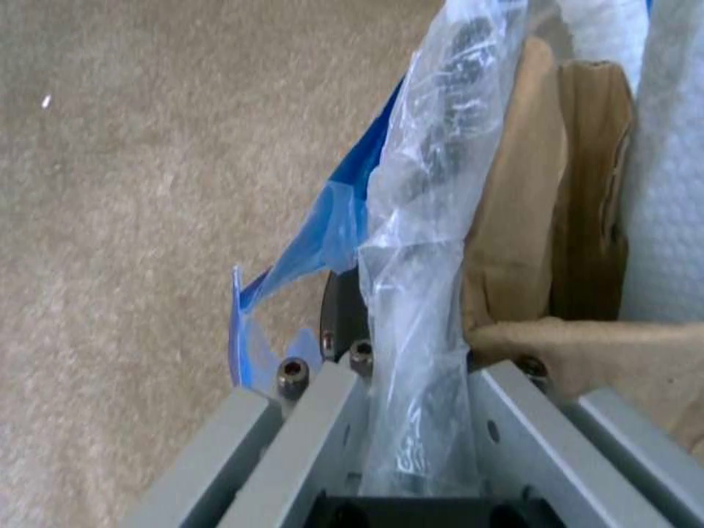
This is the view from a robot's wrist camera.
The distance between the camera and point (140, 281) comes out to 0.379 m.
The 3D distance between point (140, 281) and point (180, 31) comes to 0.253 m.
The Euclidean distance from point (61, 111) to point (237, 207) measures 0.235 m.
Point (61, 111) sits 0.421 m from the camera.
The camera sees point (180, 31) at a depth of 0.459 m.
Measured from the camera, point (53, 364) is 0.354 m away.
The depth of point (83, 240) is 0.386 m.
Point (53, 364) and point (313, 160) sit about 0.312 m from each other.
